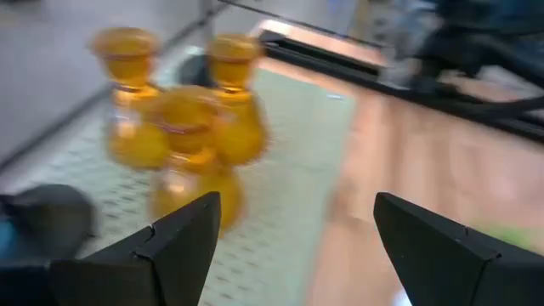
Question: How far is the amber holders near (183, 137) from where the picture was taken in m? Just the number.
Answer: 0.15

Question: What's the range from the camera to the surface at (39, 195) in m? Just the number.
Answer: 0.18

Question: Checking: how far is the amber holders near (183, 137) from the surface at (459, 230) in m? Just the number.
Answer: 0.13

Question: dist the surface at (138, 33) to the surface at (39, 195) in m? Just the number.
Answer: 0.12

Question: depth from camera for the surface at (59, 23)
Measure in m. Just the number.
Answer: 2.10

Question: Checking: how far is the surface at (253, 19) from my camera right now in m? Just the number.
Answer: 2.57

Question: Is the surface at (459, 230) set back farther from the camera than the surface at (110, 168)?
Answer: Nope

